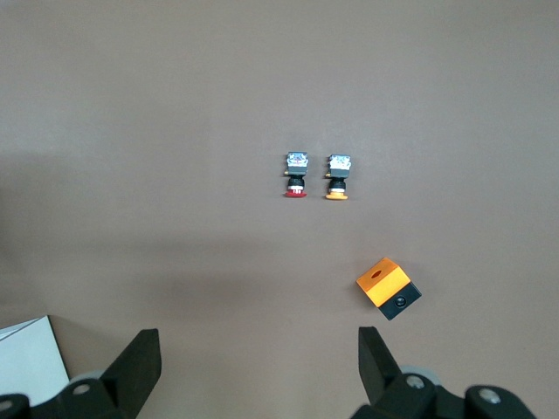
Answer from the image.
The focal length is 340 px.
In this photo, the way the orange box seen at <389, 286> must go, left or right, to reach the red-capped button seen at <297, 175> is left.
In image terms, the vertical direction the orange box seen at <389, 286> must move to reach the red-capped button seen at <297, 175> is up.
